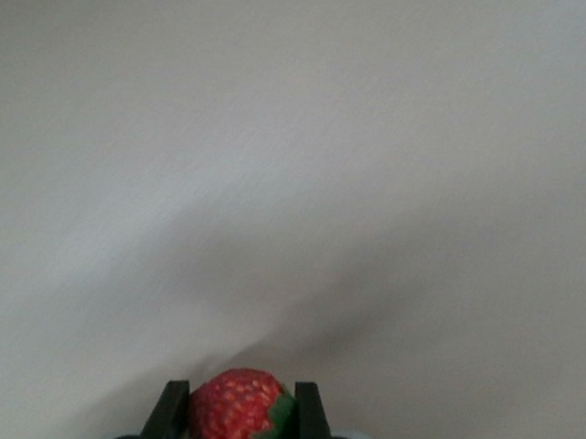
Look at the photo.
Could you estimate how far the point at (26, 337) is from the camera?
The point at (26, 337) sits about 6.9 in away.
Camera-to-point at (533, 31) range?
The point at (533, 31) sits about 7.9 in away.
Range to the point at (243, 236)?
Maybe 7.3 in.
